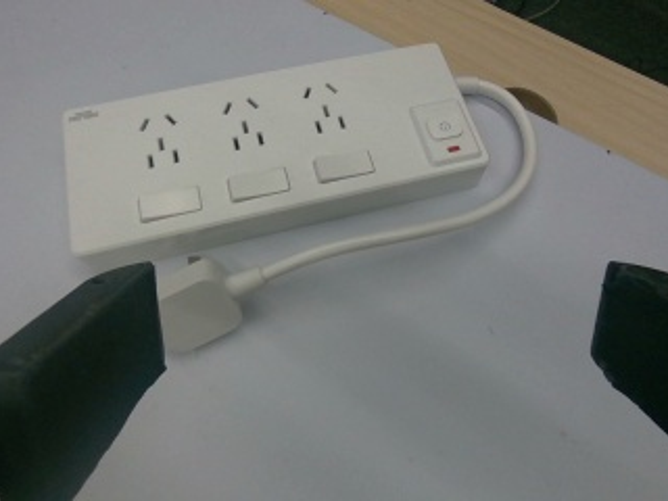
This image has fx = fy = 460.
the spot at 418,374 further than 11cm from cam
yes
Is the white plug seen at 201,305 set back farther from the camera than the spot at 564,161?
no
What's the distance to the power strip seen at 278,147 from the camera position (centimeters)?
23.5cm, roughly.
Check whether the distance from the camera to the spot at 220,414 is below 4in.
no
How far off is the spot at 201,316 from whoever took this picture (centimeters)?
20.1cm.
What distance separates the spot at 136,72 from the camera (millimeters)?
Roughly 281mm from the viewpoint.
